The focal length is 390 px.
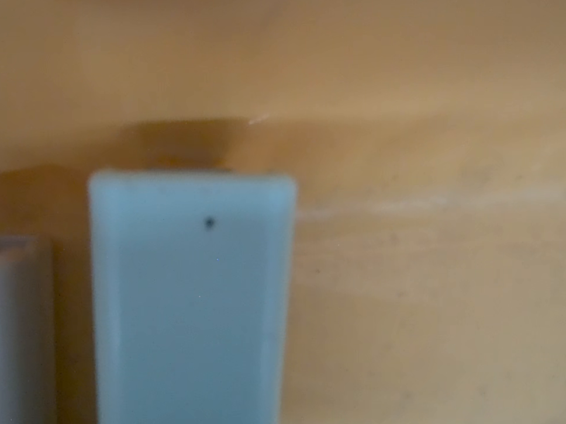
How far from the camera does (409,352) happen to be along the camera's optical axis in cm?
10.7

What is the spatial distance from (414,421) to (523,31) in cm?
8.8

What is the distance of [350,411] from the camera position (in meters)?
0.10

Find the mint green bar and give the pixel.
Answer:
(187, 371)

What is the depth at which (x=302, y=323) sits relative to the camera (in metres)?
0.10

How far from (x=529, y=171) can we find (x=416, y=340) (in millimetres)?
45

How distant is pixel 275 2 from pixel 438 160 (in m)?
0.05

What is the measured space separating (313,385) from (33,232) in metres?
0.08

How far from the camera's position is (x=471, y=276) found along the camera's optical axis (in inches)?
4.26

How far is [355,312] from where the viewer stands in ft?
0.34

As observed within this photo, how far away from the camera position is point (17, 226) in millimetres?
81

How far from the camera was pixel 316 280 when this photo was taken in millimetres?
100

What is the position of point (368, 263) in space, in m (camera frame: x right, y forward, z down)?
(0.019, 0.102, 0.012)

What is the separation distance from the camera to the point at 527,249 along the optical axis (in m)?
0.11

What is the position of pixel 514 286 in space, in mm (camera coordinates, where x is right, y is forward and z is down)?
(54, 111, 18)
